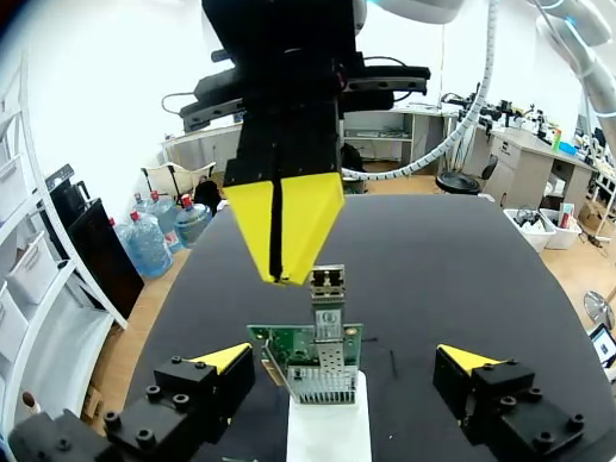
hey which is further back, pixel x=517, y=307 or pixel x=393, y=397
Tell me briefly. -> Farther: pixel x=517, y=307
How far is pixel x=205, y=69 from me, looking through this camera? Answer in a sentence. -> I'd estimate 2.401 m.
i need the depth for pixel x=173, y=372
Answer in a sentence. -> I'd estimate 0.065 m.
Out of pixel x=430, y=299 and pixel x=384, y=123, which is closer in? Tell me briefly. -> Closer: pixel x=430, y=299
How far back from the lens is pixel x=381, y=299? Answer in a sentence. -> That's 0.318 m.
